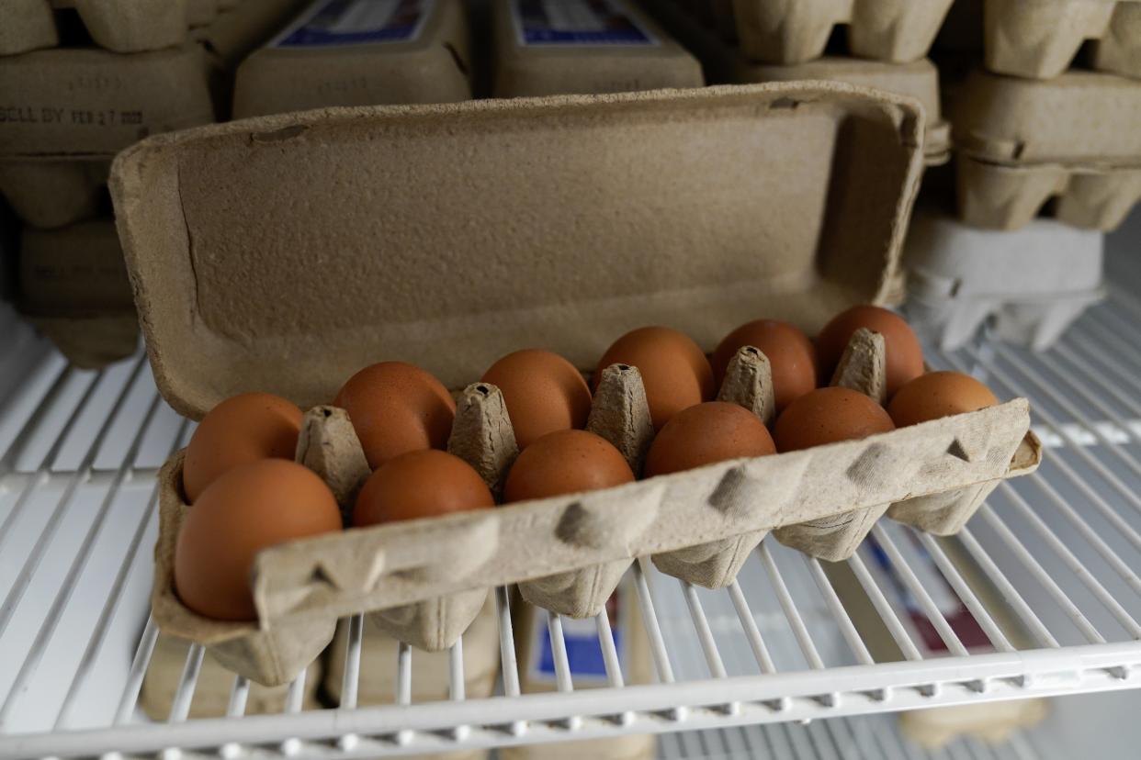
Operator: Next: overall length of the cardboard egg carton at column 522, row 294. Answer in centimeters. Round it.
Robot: 29 centimeters.
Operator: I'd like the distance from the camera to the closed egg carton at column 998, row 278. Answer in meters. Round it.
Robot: 0.57 meters.
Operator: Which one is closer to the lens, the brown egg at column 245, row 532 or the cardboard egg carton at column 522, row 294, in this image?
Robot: The brown egg.
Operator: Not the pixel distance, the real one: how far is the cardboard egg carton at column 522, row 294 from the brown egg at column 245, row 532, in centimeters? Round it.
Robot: 19 centimeters.
